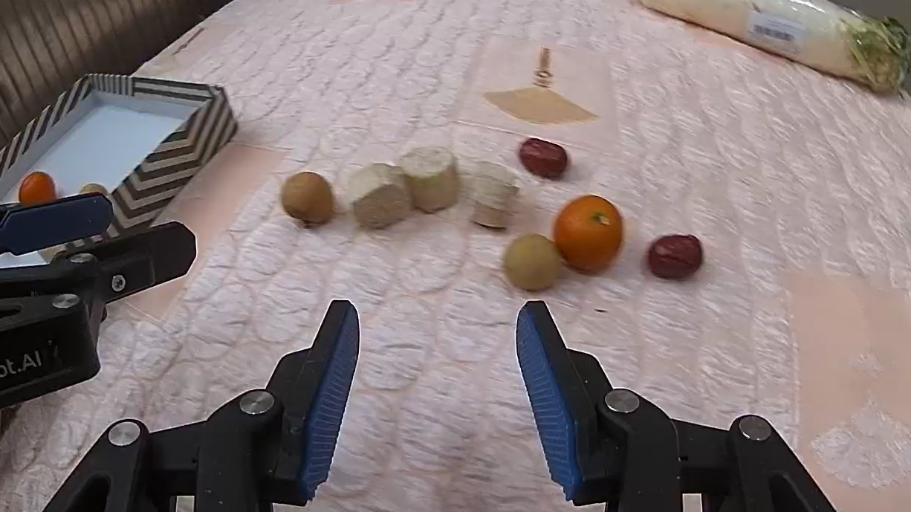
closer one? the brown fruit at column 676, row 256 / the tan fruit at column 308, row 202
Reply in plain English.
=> I'd say the brown fruit.
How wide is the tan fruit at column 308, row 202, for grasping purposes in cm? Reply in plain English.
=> Just about 2.7 centimeters.
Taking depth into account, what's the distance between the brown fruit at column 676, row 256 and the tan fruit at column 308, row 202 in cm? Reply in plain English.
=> Approximately 17.7 centimeters.
